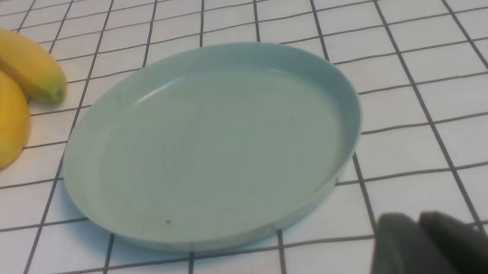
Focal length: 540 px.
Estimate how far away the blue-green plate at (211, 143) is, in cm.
32.0
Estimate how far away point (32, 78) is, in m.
0.41
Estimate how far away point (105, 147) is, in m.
0.36
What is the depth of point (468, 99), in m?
0.33
